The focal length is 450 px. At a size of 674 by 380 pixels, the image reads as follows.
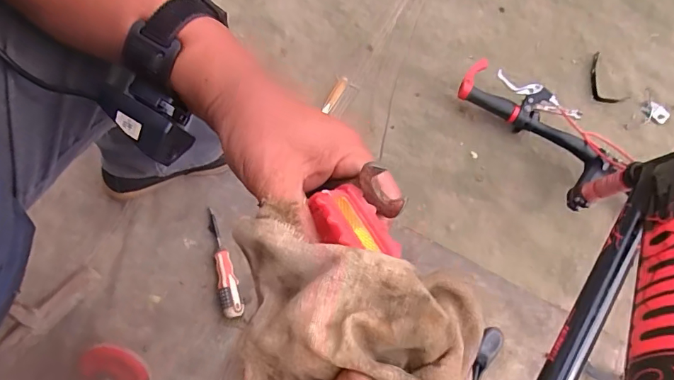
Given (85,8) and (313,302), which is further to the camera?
(85,8)

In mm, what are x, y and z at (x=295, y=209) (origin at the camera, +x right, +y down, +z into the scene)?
(-23, 11, 246)

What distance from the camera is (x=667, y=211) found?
52.1 centimetres

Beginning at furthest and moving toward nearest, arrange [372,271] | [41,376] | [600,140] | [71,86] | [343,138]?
[600,140]
[41,376]
[71,86]
[343,138]
[372,271]

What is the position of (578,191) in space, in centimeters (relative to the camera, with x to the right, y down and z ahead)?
(41.0, 0.3, 76.5)

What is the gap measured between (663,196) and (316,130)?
518 mm

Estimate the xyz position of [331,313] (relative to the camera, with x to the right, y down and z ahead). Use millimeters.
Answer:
(-3, 60, 219)

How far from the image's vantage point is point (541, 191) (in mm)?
828

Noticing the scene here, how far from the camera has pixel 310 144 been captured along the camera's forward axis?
0.26 m

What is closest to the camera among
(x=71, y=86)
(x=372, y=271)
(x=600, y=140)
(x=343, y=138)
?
(x=372, y=271)

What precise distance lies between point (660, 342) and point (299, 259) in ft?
1.23

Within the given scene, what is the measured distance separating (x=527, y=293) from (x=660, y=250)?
1.085 feet

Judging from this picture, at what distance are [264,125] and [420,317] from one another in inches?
5.36

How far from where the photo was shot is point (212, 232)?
779 millimetres

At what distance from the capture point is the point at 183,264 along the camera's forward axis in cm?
77.1

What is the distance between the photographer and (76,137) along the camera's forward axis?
16.88 inches

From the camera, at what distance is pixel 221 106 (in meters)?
0.28

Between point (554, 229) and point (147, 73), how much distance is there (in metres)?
0.74

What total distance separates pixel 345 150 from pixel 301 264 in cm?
7.8

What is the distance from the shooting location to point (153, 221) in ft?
2.57

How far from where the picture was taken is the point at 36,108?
38.8 centimetres

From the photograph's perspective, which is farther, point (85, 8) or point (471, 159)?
point (471, 159)
